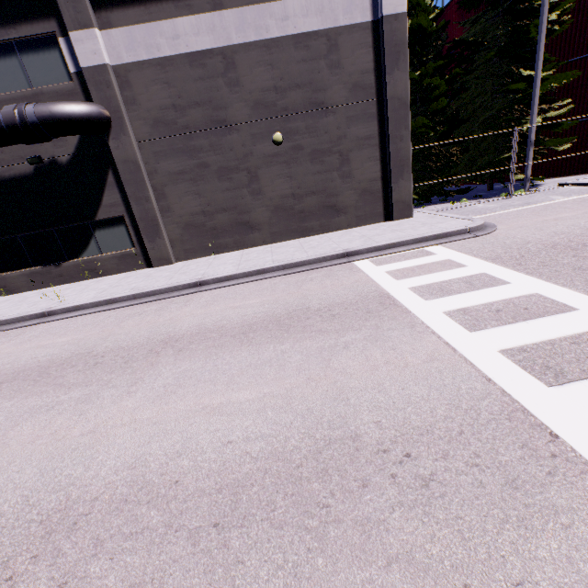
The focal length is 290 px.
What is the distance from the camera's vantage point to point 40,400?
5.16 m

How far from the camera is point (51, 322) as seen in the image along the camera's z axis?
9.16 m

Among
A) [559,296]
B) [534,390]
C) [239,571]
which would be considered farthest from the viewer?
[559,296]

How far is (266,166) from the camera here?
486 inches

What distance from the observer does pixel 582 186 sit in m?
14.1

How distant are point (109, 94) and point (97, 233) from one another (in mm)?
5382

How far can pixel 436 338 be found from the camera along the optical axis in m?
4.79

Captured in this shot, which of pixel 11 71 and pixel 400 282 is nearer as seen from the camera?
pixel 400 282

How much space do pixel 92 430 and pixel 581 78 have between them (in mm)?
26071

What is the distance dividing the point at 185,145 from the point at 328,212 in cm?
650

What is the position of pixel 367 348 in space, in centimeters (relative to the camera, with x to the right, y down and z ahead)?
(121, 91, 487)

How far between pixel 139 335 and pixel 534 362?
7565mm

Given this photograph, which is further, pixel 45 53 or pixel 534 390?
pixel 45 53

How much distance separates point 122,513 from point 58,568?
0.55 metres

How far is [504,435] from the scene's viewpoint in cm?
301

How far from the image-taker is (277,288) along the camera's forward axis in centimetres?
848

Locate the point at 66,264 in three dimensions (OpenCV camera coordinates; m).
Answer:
(-9.96, -1.31, 12.88)

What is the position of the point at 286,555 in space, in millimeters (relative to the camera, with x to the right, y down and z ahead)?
(-63, 2112, 2375)

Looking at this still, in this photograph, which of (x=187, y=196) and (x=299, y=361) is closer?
(x=299, y=361)

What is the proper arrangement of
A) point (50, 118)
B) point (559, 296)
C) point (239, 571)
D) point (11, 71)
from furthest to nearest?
point (11, 71) > point (50, 118) > point (559, 296) > point (239, 571)

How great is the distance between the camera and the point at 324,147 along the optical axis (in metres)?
12.3

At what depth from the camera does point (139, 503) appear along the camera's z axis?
119 inches

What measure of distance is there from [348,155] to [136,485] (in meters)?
12.9
